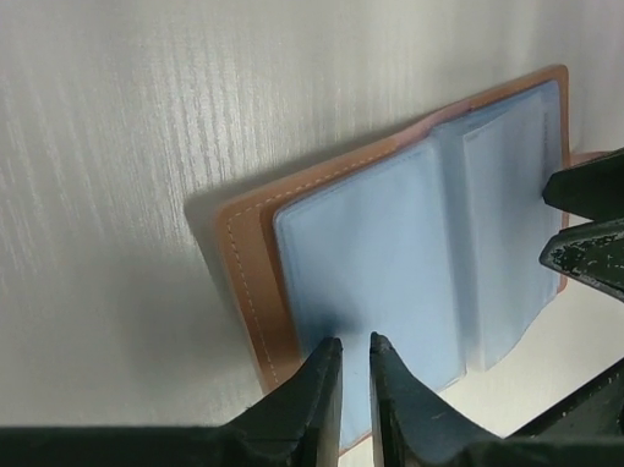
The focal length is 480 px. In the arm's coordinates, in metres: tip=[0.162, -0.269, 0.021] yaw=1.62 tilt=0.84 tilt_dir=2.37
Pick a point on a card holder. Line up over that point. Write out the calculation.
Card holder: at (416, 248)
Going straight down, the gripper lands at: (346, 342)
Offset right in the picture ≈ 0.029 m
Offset up in the picture ≈ 0.026 m
Picture right, in the arm's axes = (cos(yaw), sin(yaw)) = (cos(1.62), sin(1.62)) = (-0.049, 0.999)
Picture up, in the arm's axes = (-sin(yaw), cos(yaw)) = (-0.999, -0.049)
Move = offset right × picture right + offset up × picture up = 0.029 × (-0.049, 0.999) + 0.026 × (-0.999, -0.049) = (-0.027, 0.028) m
Target = tip + move = (0.162, -0.269) + (-0.027, 0.028) = (0.135, -0.241) m
Distance to move = √((-0.027)² + 0.028²) = 0.039 m
Lined up to begin with (within 0.02 m)? 0.039 ≥ 0.02, so no
